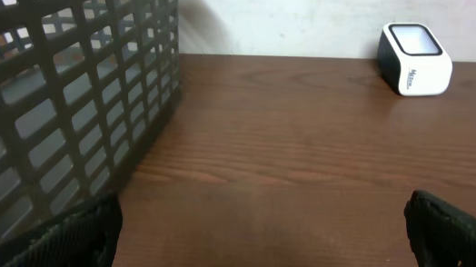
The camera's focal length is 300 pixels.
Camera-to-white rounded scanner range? 45.4cm
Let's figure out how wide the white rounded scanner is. 11.5cm
